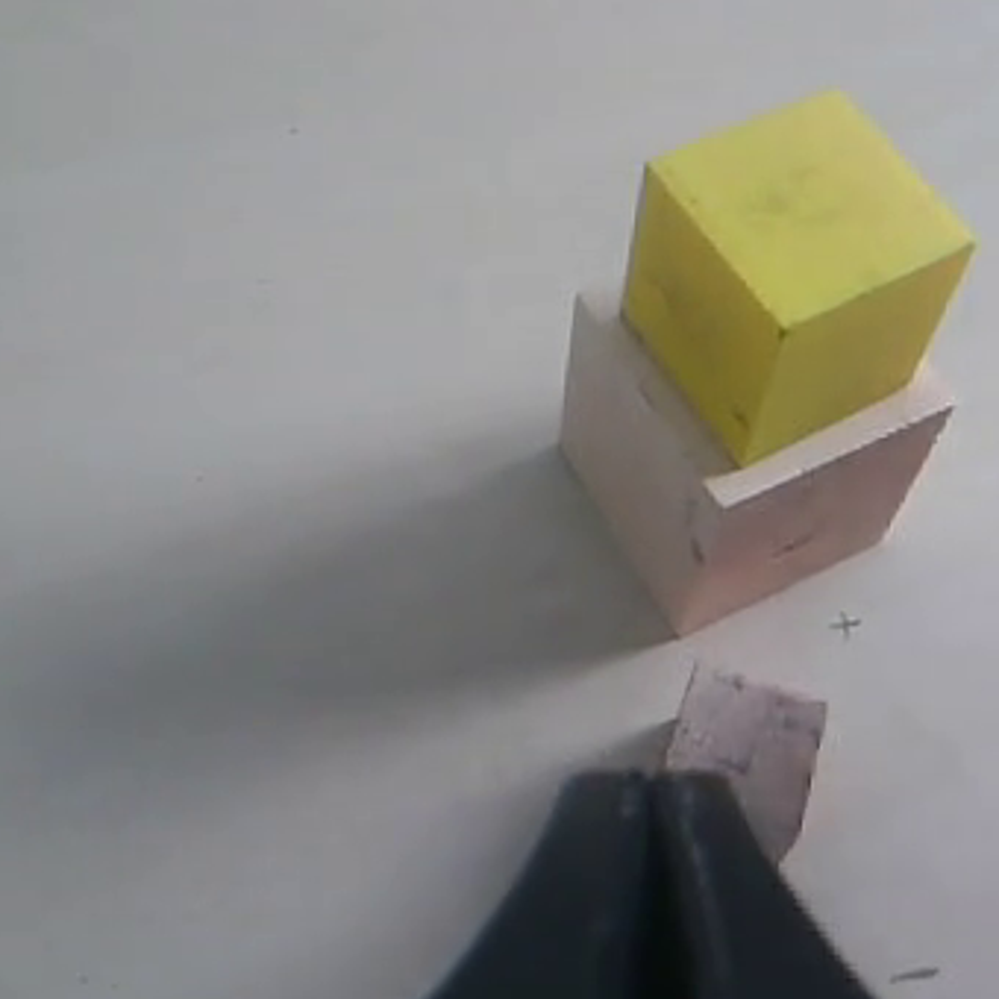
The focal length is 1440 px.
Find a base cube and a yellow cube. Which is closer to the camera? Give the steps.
Base cube: at (715, 533), depth ≈ 38.9 cm
Yellow cube: at (800, 265), depth ≈ 34.2 cm
Depths: 34.2 < 38.9
Answer: yellow cube
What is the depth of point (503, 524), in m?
0.457
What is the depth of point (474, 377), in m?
0.485
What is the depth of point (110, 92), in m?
0.530
